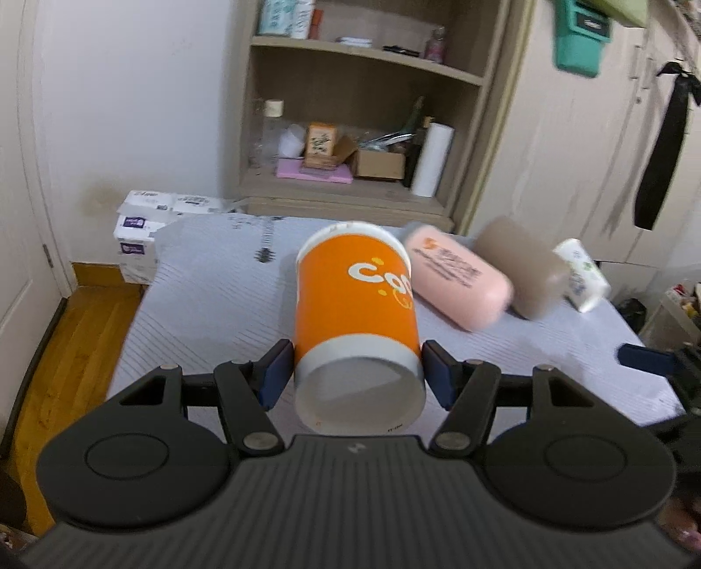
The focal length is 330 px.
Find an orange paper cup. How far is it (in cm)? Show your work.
Location: (355, 301)
Edges: (295, 330), (417, 326)
Span in the image = sqrt((417 - 295)^2 + (330 - 326)^2) = 122 px
Actual span: about 5.7 cm
Distance = focal length * actual span / span in the image = 330 * 5.7 / 122 = 15.4 cm
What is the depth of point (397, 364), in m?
0.12
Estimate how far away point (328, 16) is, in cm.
66.7
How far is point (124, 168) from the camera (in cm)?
87.0
